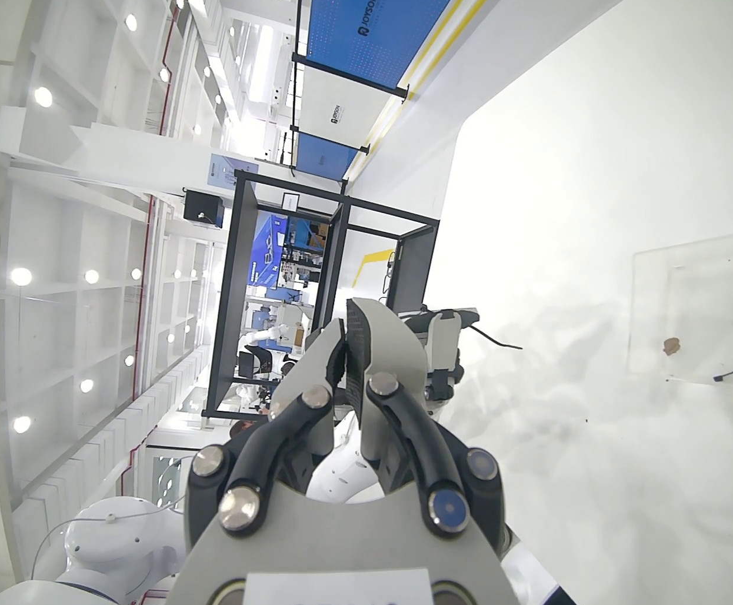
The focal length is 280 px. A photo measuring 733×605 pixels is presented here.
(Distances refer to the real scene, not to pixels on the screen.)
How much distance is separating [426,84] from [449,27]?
0.485 m

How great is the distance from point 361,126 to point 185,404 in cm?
537.6

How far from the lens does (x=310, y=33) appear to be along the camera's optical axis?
2.260 metres

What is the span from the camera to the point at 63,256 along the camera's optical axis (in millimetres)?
2766

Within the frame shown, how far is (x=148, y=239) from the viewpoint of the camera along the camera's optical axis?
4190mm

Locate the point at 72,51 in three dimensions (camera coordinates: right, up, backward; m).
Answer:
(-2.851, 2.441, -2.237)

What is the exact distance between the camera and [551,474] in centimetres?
28.7

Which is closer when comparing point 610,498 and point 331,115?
point 610,498

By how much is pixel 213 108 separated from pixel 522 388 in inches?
253.20

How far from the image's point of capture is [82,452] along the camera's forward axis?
295.8 centimetres

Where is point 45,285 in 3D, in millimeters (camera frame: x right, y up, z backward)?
(-3270, 169, -2566)

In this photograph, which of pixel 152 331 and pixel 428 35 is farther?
pixel 152 331

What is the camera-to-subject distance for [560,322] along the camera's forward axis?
1.007 ft

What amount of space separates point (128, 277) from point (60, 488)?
106.39 inches

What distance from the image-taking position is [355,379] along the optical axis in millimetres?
113

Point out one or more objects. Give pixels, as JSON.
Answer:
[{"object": "clear sheet", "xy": [688, 304]}]

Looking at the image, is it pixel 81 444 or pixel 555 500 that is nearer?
pixel 555 500

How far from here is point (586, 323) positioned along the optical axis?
280 millimetres
